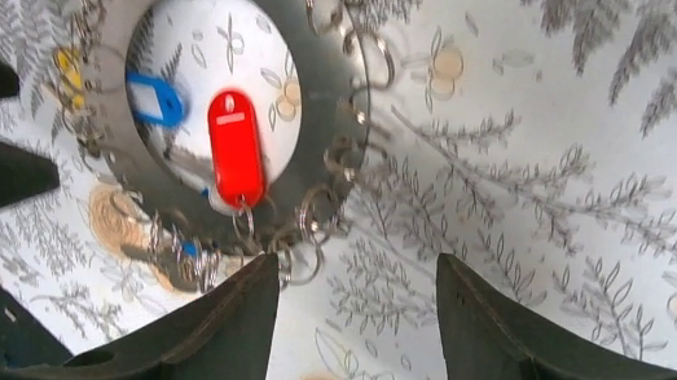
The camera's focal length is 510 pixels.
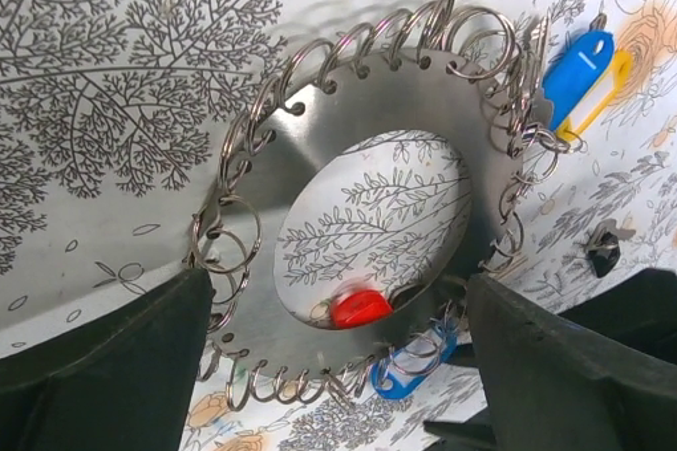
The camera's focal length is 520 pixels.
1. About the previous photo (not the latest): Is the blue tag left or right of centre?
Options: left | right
left
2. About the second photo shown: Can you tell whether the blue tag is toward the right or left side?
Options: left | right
right
